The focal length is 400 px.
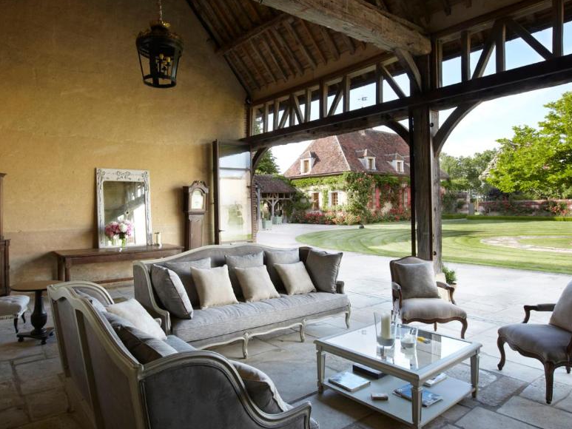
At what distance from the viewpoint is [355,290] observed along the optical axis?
7034mm

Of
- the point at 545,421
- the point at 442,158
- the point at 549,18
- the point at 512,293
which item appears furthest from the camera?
the point at 442,158

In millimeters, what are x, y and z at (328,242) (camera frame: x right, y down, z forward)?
(1528, 1027, 14567)

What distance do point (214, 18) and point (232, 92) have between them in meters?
1.57

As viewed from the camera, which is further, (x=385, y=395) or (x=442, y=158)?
(x=442, y=158)

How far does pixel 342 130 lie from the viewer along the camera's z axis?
716cm

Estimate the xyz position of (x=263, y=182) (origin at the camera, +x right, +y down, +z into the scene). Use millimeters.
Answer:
(-1175, -1714, 21281)

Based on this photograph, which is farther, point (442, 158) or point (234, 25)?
point (442, 158)

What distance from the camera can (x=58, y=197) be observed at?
691 centimetres

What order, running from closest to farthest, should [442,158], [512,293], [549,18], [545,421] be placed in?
1. [545,421]
2. [549,18]
3. [512,293]
4. [442,158]

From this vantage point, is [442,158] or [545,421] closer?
[545,421]

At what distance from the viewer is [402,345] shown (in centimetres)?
324

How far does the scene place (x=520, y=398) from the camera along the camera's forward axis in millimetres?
3140

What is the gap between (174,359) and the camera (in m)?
1.50

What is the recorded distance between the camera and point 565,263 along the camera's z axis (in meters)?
8.96

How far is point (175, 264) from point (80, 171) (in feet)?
12.9

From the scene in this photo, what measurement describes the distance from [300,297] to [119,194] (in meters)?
4.60

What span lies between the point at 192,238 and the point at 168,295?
4.48 m

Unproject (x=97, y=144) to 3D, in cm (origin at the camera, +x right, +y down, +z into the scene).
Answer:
(-345, -128, 731)

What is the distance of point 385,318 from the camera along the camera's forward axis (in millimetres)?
3196

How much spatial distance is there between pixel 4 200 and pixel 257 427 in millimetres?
6484

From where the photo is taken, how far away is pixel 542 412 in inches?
115

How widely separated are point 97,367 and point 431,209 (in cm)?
475
